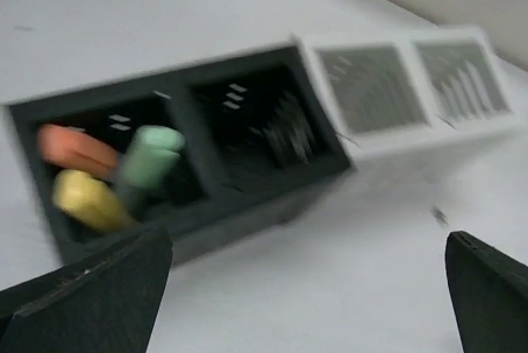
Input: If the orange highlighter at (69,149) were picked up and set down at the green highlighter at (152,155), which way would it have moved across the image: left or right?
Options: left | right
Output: right
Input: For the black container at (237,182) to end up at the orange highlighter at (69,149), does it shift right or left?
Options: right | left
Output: left
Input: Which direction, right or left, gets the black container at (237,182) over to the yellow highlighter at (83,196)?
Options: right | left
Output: left
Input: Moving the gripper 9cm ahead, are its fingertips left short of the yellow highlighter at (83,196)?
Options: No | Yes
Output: No
